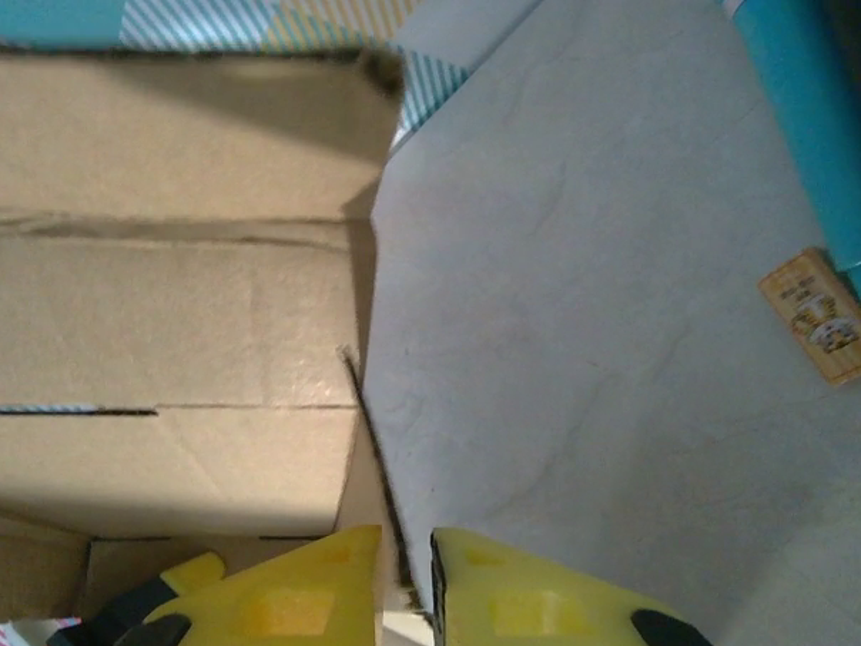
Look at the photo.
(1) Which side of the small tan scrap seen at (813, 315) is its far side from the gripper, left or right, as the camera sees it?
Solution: Right
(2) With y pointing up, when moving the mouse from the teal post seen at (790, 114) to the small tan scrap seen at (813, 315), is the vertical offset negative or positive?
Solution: Negative
